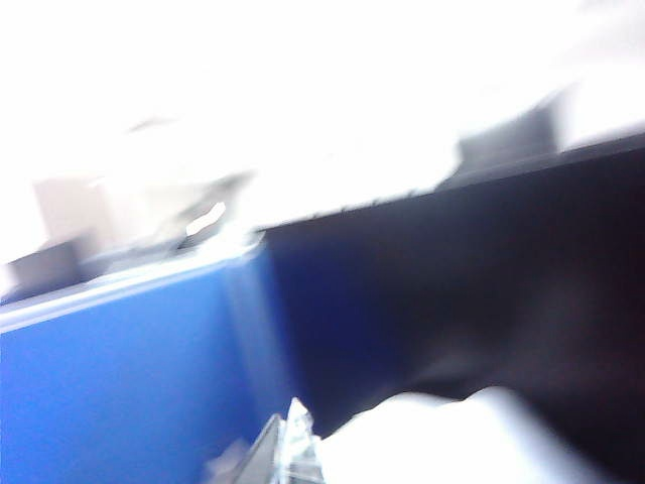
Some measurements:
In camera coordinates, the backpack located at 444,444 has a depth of 40.2 cm.
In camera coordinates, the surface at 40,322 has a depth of 61.1 cm.
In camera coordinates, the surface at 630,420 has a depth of 33.9 cm.
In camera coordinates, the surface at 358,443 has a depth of 42.6 cm.
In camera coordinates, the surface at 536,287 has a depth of 37.1 cm.
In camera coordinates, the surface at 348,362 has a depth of 54.6 cm.
